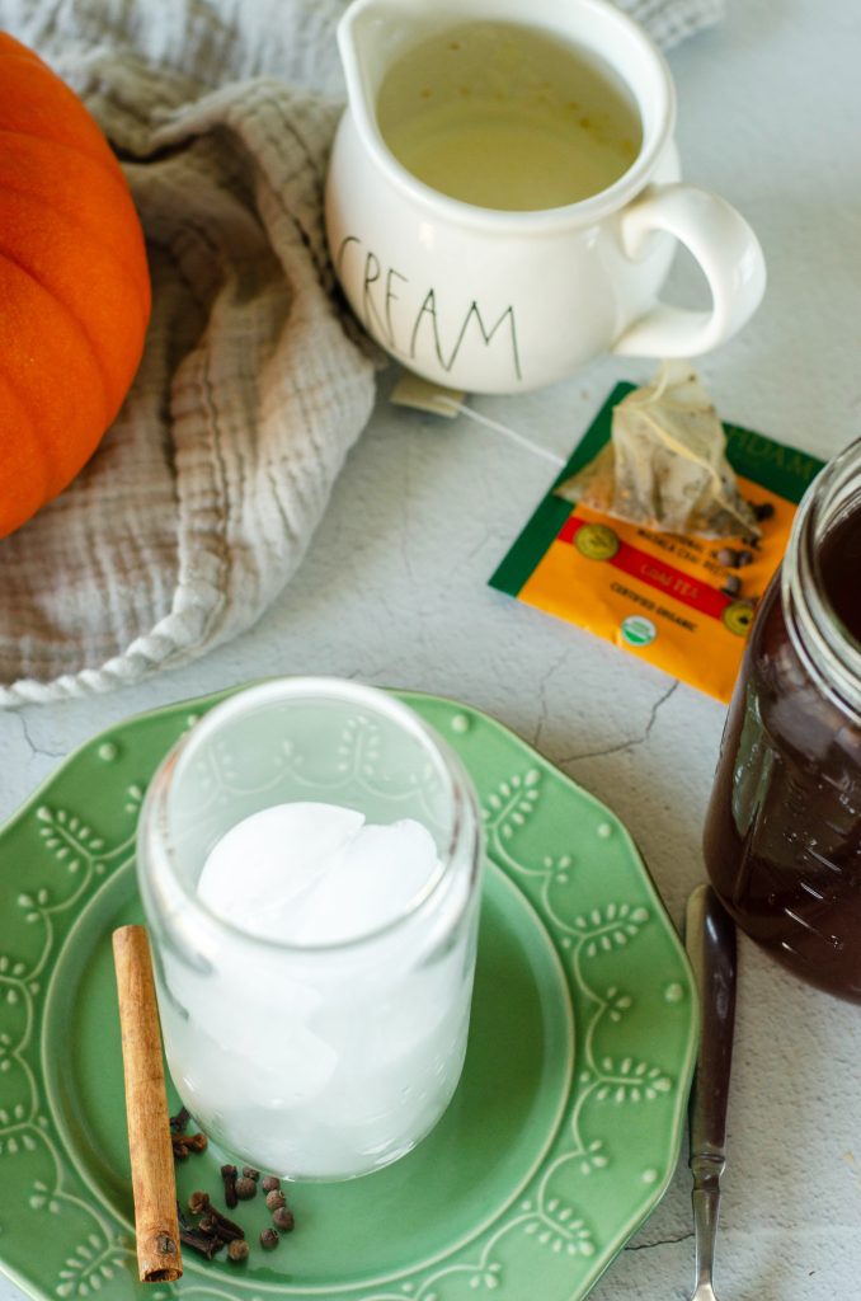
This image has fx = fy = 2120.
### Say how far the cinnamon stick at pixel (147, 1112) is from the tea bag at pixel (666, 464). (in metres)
0.234 m

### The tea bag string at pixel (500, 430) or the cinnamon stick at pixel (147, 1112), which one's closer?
The cinnamon stick

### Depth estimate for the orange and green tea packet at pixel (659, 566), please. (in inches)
23.6 in

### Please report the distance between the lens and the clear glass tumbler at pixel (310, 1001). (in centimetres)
43.8 cm

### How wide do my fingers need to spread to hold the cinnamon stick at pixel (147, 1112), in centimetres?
0.9 cm

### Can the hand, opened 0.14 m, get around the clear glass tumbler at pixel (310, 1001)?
Yes

